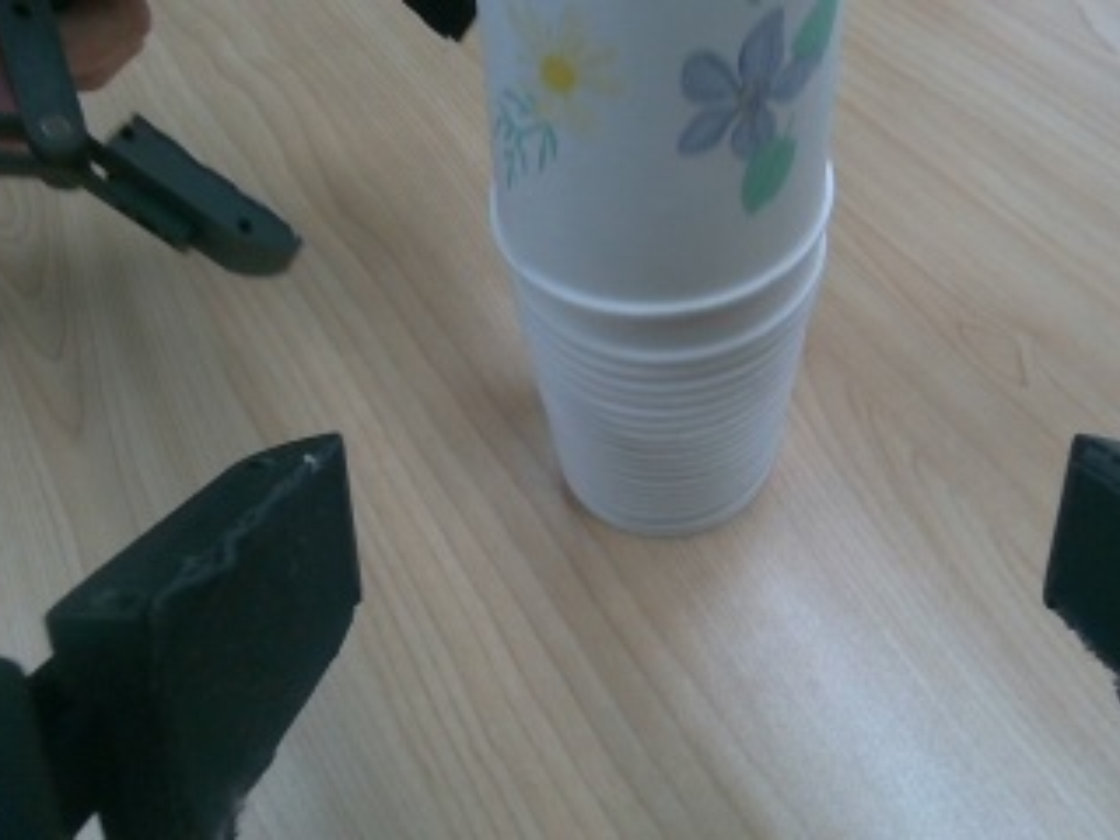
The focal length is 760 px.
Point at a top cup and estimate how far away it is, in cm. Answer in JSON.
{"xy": [663, 96], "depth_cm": 11.1}
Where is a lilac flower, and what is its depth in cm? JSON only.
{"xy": [733, 96], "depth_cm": 11.3}
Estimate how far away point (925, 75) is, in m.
0.343
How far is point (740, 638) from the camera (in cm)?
22.2
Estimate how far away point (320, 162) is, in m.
0.338
